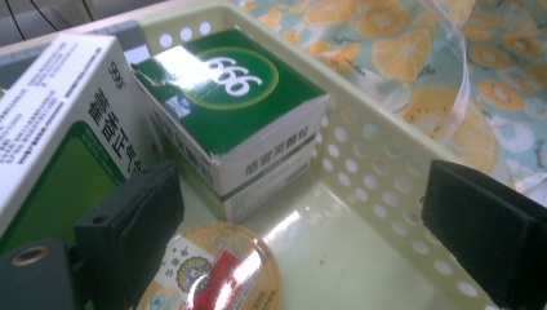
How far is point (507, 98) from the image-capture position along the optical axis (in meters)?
0.288

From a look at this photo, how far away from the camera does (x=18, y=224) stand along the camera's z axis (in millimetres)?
91

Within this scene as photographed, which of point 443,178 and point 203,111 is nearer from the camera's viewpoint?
point 443,178

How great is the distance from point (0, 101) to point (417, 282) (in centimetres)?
22.9

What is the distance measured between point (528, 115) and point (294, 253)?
276mm

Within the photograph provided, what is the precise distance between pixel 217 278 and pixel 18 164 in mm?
96

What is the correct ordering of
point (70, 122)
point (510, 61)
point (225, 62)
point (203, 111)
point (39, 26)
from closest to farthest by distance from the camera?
point (70, 122)
point (203, 111)
point (225, 62)
point (510, 61)
point (39, 26)

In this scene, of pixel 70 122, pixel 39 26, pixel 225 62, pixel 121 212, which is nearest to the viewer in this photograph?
pixel 121 212

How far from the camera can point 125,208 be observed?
2.52 inches

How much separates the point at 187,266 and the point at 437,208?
121mm

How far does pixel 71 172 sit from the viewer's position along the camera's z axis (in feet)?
0.376

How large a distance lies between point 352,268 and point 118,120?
161 mm

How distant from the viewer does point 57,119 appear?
108 millimetres

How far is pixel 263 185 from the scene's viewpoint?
0.560 feet

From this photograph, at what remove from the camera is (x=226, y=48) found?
6.73 inches

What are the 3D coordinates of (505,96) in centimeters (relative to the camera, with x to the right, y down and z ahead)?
(24.1, -6.2, 28.9)

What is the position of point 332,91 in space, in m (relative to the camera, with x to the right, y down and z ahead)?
(0.033, -0.037, 0.160)

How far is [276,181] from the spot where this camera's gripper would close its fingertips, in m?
0.069

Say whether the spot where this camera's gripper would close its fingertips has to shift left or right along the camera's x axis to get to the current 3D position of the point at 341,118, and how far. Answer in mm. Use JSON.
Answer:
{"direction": "right", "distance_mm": 30}

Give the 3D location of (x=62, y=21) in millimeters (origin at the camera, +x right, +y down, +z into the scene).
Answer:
(-1060, -672, 1394)

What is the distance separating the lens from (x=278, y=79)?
0.156 m

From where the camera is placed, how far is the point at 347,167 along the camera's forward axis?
0.180m

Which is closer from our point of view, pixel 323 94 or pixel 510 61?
pixel 323 94

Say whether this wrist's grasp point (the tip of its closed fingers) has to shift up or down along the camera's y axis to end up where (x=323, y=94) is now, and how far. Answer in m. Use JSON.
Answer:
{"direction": "up", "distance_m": 0.041}

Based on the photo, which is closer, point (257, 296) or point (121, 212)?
point (121, 212)

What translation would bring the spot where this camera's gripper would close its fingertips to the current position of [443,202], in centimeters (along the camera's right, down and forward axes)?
(4.1, 0.6, -3.1)

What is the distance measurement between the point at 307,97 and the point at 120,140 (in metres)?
0.104
